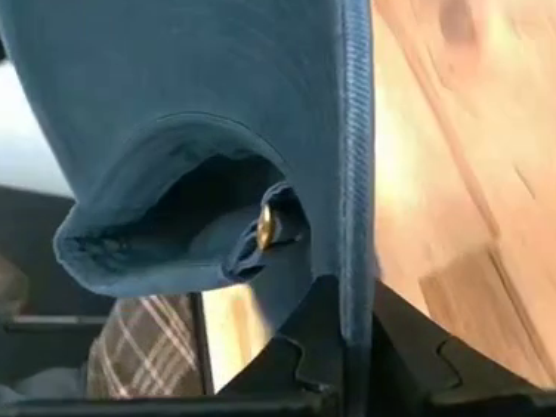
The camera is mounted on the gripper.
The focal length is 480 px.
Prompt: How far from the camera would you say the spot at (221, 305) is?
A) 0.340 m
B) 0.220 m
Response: A) 0.340 m

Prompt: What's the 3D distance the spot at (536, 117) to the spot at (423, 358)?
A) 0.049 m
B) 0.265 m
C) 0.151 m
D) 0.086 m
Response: C) 0.151 m

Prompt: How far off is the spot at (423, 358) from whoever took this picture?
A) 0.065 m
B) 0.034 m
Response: A) 0.065 m

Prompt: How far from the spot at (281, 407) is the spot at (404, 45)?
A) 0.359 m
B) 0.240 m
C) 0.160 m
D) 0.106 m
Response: B) 0.240 m

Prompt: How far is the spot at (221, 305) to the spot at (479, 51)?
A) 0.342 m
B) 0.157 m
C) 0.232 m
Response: C) 0.232 m

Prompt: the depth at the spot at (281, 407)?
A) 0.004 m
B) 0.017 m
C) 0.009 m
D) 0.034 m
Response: D) 0.034 m

